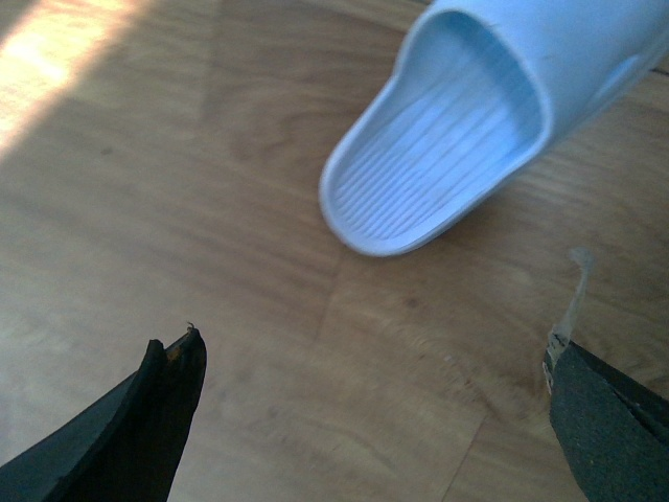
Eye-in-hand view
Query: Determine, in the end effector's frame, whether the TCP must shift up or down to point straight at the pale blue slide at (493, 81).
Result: up
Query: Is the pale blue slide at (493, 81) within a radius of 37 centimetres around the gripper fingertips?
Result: yes
